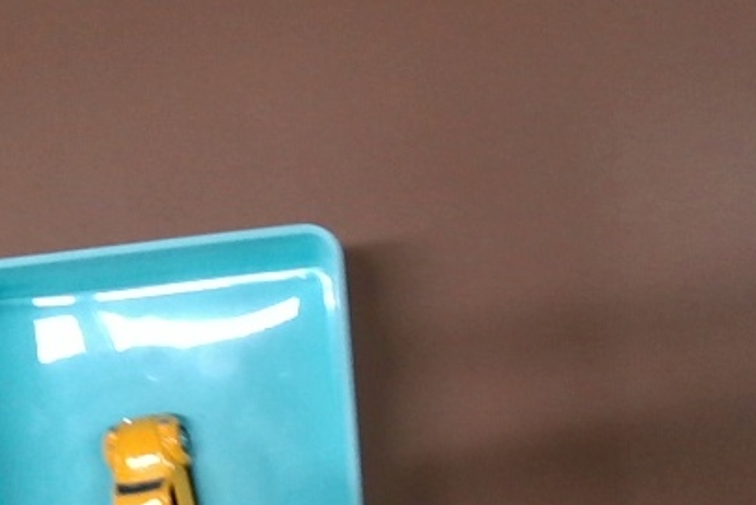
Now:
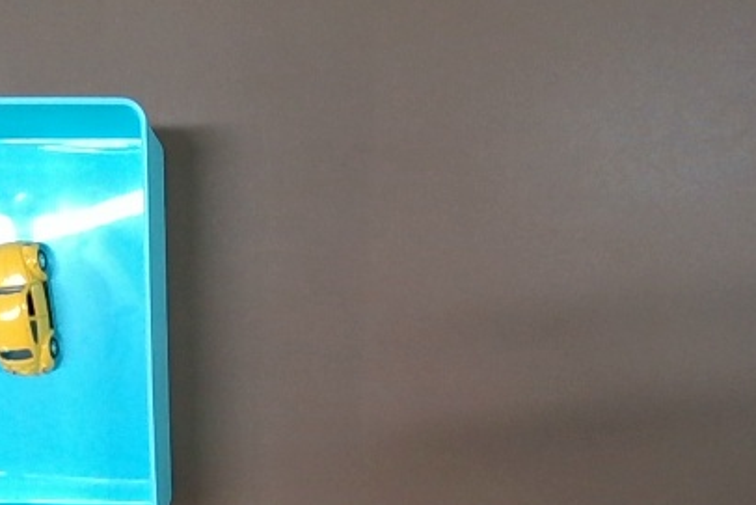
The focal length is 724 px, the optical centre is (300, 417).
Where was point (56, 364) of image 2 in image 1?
out of view
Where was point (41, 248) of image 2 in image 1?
[181, 423]
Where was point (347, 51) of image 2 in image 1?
[575, 119]
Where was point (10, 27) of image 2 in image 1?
[125, 147]
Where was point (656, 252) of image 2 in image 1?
out of view
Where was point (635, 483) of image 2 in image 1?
out of view
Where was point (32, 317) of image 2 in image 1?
out of view
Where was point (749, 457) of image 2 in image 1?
out of view
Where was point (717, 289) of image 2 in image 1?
out of view
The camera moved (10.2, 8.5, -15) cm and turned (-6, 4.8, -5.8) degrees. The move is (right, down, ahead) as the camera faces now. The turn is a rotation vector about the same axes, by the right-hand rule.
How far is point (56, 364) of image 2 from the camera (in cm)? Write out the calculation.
Match in image 1: out of view, so can't triangulate
Depth by eye ≈ 60.0 cm
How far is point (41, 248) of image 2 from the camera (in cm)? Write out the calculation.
Match in image 1: (181, 423)
Lens distortion: small
With the camera's turn undone = (181, 423) rotated by (6, -4.8, 5.8) degrees = (121, 331)
Parallax in y = 331 − 248 = 83 px
Pixels from centre = 331 − 417 = -86 px
Depth = (focal length × move down − pixels from centre × move ahead) / parallax = (724 × 8.5 − (-86) × (-15)) / 83 = (6154 − 1290) / 83 = 4864 / 83 = 58.6 cm
